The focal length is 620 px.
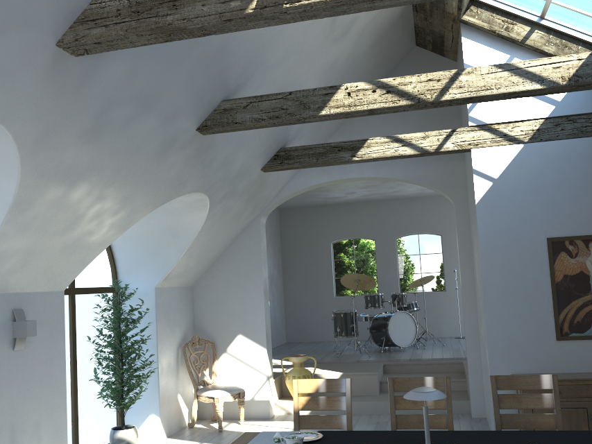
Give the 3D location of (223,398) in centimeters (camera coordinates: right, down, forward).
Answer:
(-90, 219, 759)

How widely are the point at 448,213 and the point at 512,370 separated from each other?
684 centimetres

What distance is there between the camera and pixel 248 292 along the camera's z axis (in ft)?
27.4

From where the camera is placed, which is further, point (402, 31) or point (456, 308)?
point (456, 308)

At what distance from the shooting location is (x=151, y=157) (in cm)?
499

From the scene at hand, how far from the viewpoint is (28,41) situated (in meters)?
3.14

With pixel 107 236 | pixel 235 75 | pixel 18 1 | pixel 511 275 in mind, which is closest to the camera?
pixel 18 1

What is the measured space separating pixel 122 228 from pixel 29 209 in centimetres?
135

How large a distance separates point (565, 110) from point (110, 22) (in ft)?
16.2

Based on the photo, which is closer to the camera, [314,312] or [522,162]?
[522,162]

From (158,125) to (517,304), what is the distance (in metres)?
4.05

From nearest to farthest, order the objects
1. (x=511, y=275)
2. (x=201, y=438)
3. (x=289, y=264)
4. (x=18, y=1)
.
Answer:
(x=18, y=1)
(x=511, y=275)
(x=201, y=438)
(x=289, y=264)

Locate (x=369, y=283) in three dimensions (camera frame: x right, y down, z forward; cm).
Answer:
(128, 107, 1071)

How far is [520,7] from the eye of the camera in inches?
254

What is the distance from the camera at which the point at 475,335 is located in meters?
7.64

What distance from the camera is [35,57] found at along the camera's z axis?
3257mm

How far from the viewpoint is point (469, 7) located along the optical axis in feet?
21.8

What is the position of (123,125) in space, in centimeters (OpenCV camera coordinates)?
(-122, -68, 435)

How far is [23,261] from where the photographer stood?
4.67 meters

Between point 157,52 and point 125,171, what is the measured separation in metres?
1.16

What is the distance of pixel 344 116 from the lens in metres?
5.06

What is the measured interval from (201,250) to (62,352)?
2535 millimetres
